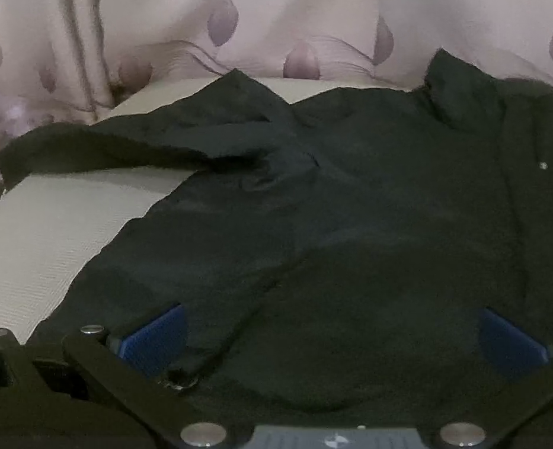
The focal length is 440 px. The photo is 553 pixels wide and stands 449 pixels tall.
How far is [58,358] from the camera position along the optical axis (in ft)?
0.286

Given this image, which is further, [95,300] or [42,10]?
[42,10]

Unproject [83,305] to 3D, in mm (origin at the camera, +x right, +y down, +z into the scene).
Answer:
(-130, 54, 274)

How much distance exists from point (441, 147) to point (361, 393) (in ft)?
1.031

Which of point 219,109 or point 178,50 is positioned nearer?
point 219,109

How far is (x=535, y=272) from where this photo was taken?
29.4cm

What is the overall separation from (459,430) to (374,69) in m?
0.633

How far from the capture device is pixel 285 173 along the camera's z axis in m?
0.411

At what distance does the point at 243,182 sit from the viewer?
0.406m

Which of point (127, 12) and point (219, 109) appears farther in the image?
point (127, 12)

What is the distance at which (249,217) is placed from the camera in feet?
1.194

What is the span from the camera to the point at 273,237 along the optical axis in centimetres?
34.5

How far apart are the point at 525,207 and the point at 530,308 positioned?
12.5cm

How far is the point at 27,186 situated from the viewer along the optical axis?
0.476 m

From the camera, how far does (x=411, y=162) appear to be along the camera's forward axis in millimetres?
427

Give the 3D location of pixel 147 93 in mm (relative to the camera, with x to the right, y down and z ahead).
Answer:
(-212, -204, 672)

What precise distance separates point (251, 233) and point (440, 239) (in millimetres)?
148

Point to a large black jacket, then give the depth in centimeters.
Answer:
(400, 221), 34.9 centimeters

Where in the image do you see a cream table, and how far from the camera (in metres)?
(44, 233), 0.398 metres
